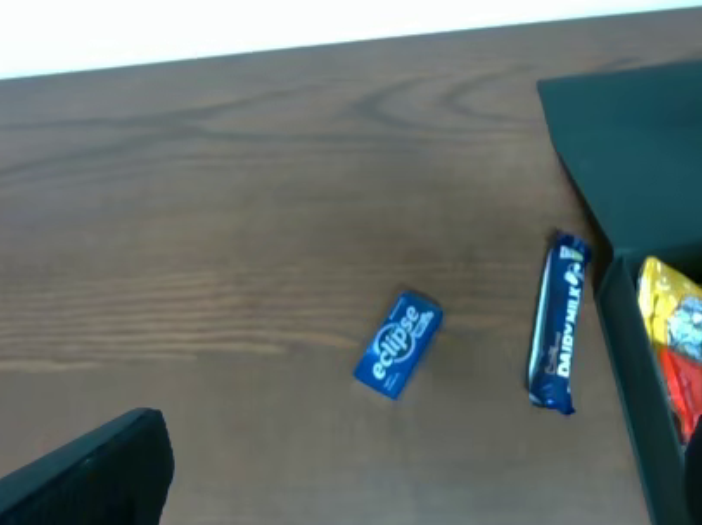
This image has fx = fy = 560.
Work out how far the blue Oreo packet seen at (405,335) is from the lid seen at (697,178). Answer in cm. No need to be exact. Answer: 27 centimetres
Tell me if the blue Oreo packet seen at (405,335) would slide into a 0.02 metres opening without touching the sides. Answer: no
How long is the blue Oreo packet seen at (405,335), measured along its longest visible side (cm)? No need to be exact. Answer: 8 centimetres
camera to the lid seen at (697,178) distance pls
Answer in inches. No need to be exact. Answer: 18 inches
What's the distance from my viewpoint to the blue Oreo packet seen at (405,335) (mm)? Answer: 437 millimetres
